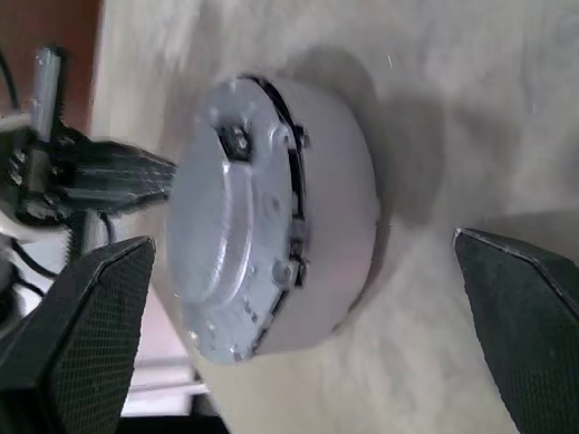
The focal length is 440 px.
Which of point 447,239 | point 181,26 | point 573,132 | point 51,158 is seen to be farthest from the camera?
point 181,26

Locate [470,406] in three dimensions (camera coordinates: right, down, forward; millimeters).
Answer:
(39, 41, 98)

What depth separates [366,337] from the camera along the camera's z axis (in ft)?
0.422

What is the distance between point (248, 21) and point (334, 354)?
0.465 ft

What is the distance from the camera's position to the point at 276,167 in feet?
0.335

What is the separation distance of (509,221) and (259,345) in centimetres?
6.3

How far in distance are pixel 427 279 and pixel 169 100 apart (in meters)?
0.219

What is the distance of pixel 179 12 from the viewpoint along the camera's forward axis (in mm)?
264

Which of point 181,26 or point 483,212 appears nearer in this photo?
point 483,212

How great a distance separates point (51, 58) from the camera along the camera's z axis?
0.187m

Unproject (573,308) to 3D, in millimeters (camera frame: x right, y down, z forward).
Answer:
(42, 13, 67)

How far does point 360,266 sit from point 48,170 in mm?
151

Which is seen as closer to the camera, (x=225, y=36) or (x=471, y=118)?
(x=471, y=118)

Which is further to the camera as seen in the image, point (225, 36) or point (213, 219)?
point (225, 36)

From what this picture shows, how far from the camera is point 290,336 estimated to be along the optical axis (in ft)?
0.369

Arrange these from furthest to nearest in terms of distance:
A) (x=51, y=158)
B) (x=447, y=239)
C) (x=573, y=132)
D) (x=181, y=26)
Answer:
(x=181, y=26) → (x=51, y=158) → (x=447, y=239) → (x=573, y=132)

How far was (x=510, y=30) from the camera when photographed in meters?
0.091

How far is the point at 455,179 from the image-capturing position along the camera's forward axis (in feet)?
0.339

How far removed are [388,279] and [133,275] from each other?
0.225 ft

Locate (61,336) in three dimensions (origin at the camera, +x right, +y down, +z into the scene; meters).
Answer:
(-0.032, 0.017, 0.060)

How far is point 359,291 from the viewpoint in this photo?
121 mm

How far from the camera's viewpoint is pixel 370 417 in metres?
0.124
